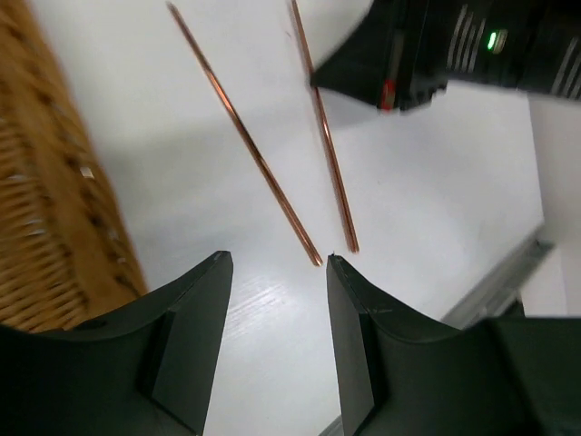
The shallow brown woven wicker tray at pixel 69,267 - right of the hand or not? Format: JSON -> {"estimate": false}
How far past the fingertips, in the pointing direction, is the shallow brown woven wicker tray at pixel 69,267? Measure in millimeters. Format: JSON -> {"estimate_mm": 23}
